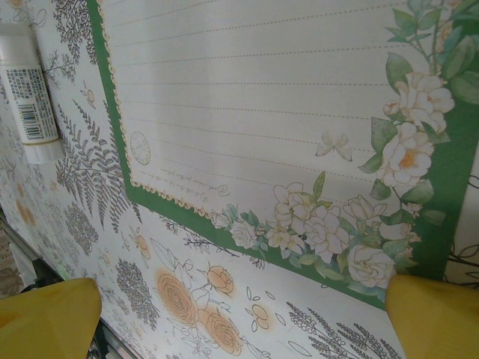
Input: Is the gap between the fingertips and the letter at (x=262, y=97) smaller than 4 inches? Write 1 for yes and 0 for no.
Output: 1
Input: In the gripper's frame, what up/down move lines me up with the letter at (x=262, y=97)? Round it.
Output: Up: 2 inches.
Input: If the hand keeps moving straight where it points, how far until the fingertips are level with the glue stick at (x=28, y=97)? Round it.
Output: 6 inches.
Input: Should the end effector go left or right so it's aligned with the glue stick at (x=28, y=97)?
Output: Left.
